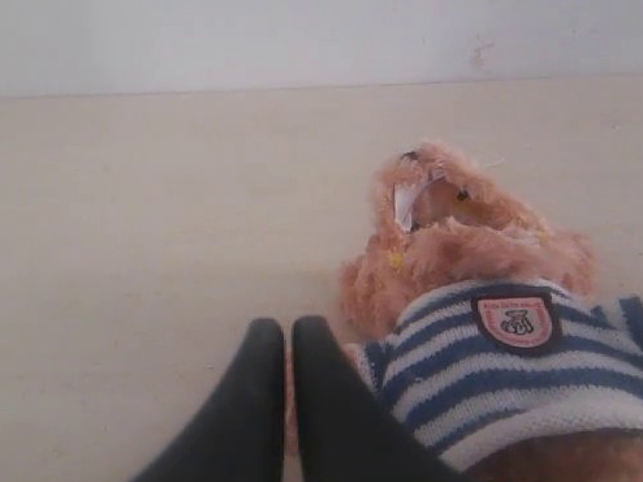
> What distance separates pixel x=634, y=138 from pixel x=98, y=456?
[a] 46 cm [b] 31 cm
a
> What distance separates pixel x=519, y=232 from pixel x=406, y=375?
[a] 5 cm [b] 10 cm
b
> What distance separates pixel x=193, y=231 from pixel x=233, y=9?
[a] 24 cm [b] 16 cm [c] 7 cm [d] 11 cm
a
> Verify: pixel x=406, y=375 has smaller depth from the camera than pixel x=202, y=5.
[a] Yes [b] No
a
